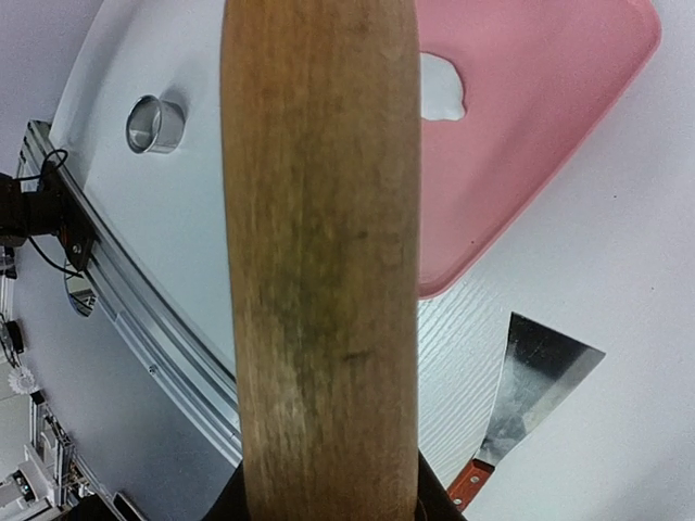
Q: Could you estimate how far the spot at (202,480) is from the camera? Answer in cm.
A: 40.0 cm from the camera.
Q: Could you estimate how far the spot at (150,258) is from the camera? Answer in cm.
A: 39.1 cm from the camera.
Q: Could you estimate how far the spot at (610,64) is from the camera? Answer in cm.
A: 19.4 cm from the camera.
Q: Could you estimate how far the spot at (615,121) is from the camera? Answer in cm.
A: 20.1 cm from the camera.
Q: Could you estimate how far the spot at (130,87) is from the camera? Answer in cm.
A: 37.6 cm from the camera.
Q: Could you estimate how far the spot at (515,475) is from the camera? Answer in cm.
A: 26.1 cm from the camera.
